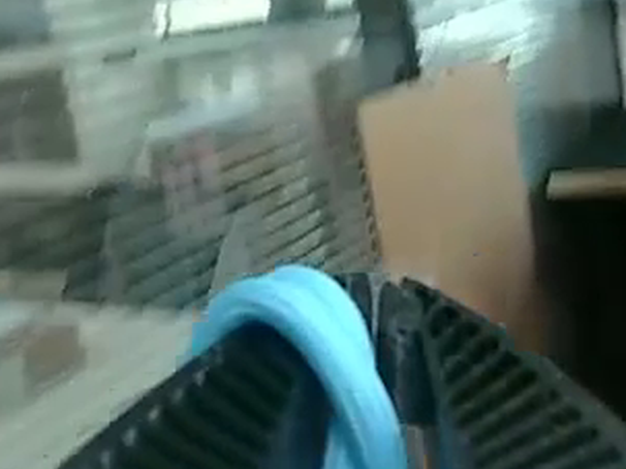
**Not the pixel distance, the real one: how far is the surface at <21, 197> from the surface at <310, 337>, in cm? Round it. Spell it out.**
eighty-four centimetres

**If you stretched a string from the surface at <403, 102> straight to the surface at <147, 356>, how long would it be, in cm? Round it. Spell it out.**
fifty-nine centimetres

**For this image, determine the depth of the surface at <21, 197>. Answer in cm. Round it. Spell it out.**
ninety-one centimetres

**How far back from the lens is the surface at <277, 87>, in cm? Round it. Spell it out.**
one hundred twenty centimetres

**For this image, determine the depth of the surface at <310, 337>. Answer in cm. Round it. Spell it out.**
twelve centimetres

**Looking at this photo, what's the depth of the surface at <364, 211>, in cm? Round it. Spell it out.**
one hundred thirty-four centimetres

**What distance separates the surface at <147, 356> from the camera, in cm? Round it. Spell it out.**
one hundred three centimetres

